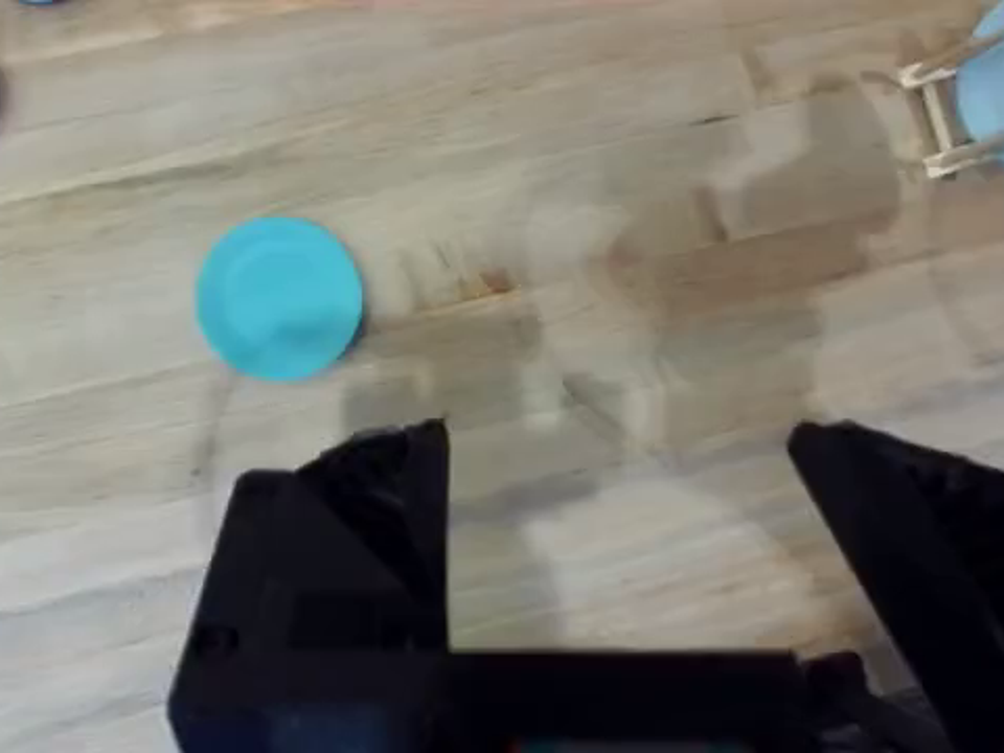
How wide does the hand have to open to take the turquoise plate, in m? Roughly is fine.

0.12

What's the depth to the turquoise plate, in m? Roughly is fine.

0.54

